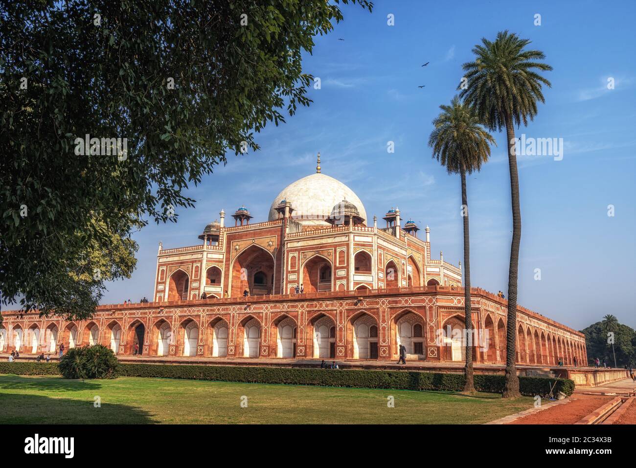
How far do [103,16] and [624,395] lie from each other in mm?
24938

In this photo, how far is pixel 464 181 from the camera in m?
23.3

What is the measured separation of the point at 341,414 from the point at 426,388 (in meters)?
11.7

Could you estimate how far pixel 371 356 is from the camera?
36.5 m

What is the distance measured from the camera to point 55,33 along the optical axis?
792 cm

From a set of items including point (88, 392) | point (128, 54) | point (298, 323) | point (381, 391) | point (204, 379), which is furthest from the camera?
point (298, 323)

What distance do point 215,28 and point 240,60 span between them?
797 millimetres

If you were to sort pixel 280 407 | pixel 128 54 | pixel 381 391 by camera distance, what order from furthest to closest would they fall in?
pixel 381 391, pixel 280 407, pixel 128 54

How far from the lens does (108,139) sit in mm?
8320

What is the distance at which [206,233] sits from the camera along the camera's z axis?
5503cm

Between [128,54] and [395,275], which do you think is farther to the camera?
[395,275]

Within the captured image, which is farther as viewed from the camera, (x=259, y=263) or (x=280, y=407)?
(x=259, y=263)

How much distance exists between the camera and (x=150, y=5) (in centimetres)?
800

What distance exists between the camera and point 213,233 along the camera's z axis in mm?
55062

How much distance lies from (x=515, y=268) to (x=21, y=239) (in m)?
17.5

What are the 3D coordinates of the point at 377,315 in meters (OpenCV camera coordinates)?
(4.36, 5.89, 35.75)

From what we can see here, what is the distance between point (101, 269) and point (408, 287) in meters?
20.1

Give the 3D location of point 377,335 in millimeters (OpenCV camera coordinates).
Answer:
(4368, 7399, 35812)

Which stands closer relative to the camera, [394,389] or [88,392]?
[88,392]

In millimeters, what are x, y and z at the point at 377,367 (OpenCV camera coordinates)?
(3474, 7757, 28484)

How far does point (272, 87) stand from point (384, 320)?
27907 millimetres

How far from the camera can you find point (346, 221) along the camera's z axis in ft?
167

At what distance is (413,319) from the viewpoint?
35688 millimetres
